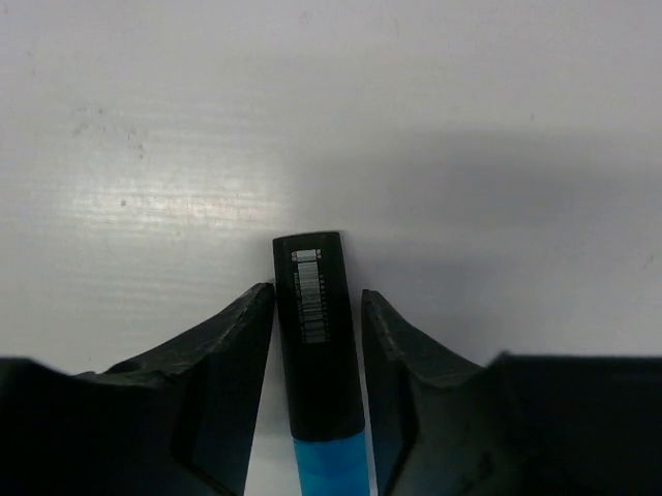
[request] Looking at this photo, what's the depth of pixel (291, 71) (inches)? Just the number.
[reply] 5.4
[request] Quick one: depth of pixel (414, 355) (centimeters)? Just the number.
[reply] 8.5
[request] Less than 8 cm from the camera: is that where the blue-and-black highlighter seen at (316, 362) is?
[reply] no
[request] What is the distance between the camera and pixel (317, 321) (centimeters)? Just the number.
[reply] 13.5
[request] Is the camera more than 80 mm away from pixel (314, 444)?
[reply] yes
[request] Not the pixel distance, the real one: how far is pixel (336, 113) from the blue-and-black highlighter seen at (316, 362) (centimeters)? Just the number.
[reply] 8.5
